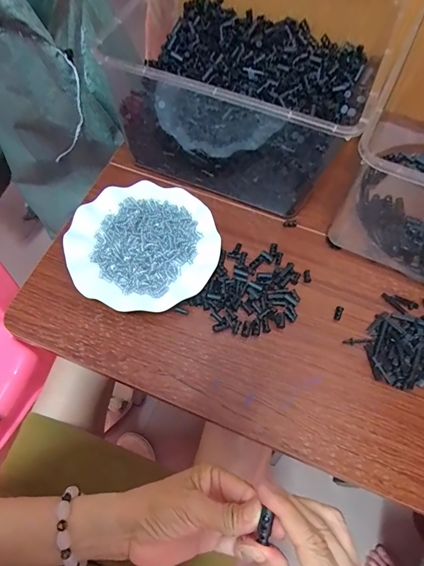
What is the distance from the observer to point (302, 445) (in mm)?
342

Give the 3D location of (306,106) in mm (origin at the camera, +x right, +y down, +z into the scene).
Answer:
(118, -221, 504)

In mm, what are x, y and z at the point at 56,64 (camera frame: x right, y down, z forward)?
(-201, -270, 461)

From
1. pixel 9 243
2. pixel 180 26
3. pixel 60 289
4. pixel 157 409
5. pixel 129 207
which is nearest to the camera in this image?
pixel 60 289

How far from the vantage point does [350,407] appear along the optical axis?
36.7cm

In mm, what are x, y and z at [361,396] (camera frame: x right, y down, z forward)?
(160, 128, 374)

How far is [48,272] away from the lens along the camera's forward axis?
0.404 meters

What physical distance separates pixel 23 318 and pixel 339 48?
55.3cm

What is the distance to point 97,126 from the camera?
536 mm

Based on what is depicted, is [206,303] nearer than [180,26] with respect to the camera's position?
Yes

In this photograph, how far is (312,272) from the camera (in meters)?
0.446

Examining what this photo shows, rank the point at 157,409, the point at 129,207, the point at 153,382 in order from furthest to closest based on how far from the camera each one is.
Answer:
the point at 157,409
the point at 129,207
the point at 153,382

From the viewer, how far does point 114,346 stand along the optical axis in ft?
1.218

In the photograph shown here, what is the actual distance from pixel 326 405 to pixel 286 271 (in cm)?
16.5

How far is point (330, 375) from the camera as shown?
0.383 meters

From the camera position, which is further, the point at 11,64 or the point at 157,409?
the point at 157,409

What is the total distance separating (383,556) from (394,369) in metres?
0.608

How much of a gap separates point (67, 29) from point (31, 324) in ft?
1.442

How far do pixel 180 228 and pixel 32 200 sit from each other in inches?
20.75

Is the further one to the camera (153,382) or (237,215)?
(237,215)

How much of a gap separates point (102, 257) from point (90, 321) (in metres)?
0.081

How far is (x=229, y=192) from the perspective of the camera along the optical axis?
48.6 cm

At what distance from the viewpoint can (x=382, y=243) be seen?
0.469 meters
